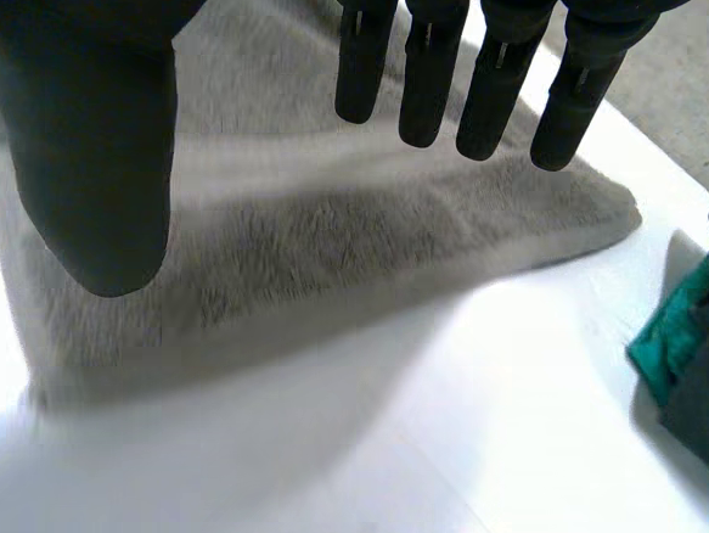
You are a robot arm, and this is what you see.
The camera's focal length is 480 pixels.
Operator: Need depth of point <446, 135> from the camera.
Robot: roughly 0.310 meters
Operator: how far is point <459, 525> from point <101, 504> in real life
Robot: roughly 0.110 meters
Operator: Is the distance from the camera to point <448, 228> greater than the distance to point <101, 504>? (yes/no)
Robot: yes
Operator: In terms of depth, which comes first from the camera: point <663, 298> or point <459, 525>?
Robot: point <459, 525>
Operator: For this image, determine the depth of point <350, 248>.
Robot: roughly 0.211 meters
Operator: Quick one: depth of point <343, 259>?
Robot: roughly 0.205 meters
